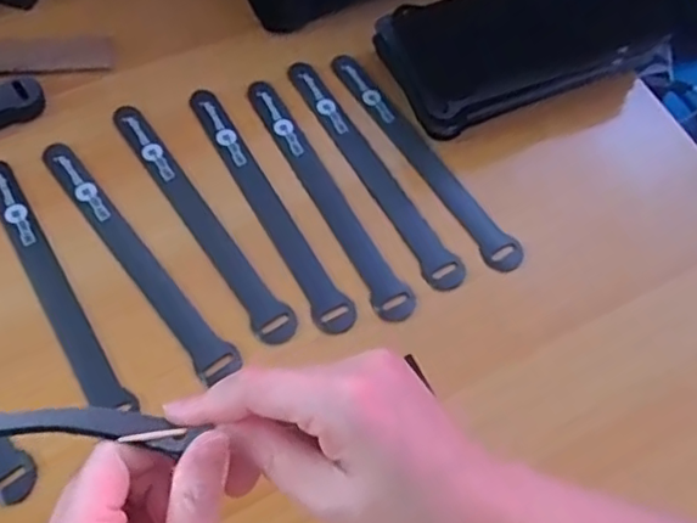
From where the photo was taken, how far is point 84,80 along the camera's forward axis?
0.504 m

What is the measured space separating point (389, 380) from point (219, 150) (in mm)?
272

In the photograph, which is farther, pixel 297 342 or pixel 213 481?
pixel 297 342

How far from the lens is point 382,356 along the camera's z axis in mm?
273

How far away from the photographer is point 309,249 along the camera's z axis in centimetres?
45.2

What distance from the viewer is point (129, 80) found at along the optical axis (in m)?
0.507

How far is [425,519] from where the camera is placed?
0.838 feet

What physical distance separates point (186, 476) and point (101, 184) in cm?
26.8

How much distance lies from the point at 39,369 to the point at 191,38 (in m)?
0.272

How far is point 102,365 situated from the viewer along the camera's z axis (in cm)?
40.8

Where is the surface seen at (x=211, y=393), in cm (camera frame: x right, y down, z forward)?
(-5.2, 5.0, 26.7)

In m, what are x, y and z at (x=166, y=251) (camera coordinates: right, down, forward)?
(-0.116, -0.007, 0.445)

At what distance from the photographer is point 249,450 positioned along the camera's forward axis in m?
0.269

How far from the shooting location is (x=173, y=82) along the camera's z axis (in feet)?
1.673

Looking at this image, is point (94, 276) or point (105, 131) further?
point (105, 131)

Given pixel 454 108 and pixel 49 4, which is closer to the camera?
pixel 454 108

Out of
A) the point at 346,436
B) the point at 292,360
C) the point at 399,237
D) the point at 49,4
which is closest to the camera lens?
the point at 346,436

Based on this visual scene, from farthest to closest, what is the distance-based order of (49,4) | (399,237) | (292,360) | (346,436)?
(49,4) > (399,237) > (292,360) > (346,436)

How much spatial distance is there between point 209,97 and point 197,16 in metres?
0.088

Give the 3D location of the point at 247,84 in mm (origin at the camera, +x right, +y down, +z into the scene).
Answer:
(-74, -130, 516)

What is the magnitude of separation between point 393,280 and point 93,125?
0.771 feet

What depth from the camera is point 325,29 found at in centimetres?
54.9

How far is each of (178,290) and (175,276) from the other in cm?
1.0
